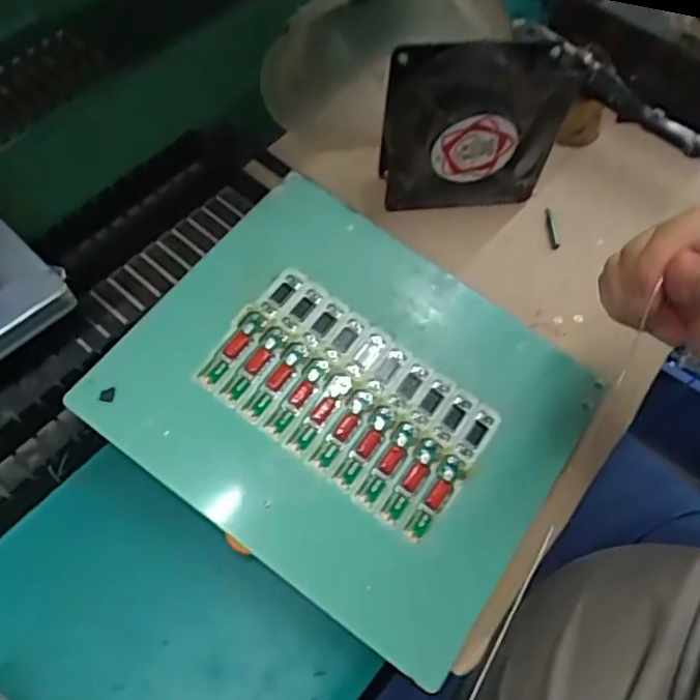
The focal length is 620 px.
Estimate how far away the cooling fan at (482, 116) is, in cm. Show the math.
Opposite edges: (386, 97), (578, 97)
Real size ≈ 14.1 cm
Size in the image = 578 − 386 = 192 px
Depth = focal length × real size / size in the image = 620 × 14.1 / 192 = 45.5 cm
